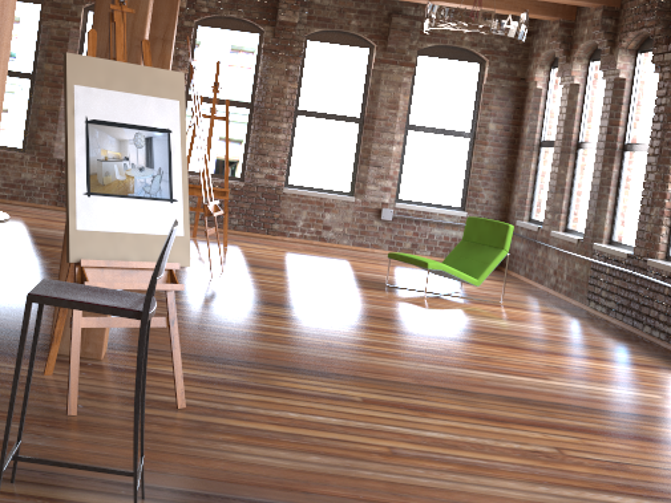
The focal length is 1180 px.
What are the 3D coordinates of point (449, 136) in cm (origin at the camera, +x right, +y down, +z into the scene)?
(151, -155, 1587)

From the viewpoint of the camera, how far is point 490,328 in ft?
32.6

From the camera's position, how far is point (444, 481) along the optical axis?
5007 millimetres

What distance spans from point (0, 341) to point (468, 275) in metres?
6.24

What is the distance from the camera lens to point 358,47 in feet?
51.3

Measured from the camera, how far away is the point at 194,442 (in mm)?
4957

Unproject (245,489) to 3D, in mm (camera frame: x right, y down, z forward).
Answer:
(-338, 877, 4432)

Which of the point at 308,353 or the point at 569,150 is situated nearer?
the point at 308,353

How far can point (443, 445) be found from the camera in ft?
18.5

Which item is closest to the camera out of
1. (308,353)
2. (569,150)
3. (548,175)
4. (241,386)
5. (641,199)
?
(241,386)

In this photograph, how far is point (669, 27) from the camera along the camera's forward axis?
10.9m

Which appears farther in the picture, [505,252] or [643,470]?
[505,252]

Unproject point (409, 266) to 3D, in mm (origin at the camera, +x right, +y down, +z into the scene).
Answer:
(886, 167, 14488)

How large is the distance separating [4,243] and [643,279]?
19.2 feet

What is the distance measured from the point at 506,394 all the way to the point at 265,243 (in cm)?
785

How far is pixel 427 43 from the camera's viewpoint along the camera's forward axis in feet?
50.9

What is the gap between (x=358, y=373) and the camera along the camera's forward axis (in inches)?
278

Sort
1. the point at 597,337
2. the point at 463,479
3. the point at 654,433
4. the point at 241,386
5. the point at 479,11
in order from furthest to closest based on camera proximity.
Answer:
the point at 597,337
the point at 479,11
the point at 654,433
the point at 241,386
the point at 463,479

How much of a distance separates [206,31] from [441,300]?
5889 millimetres

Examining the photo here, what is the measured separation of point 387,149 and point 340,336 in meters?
7.59

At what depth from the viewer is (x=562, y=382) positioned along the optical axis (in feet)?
25.7

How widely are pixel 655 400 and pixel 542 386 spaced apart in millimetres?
735

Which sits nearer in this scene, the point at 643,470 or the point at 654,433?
the point at 643,470
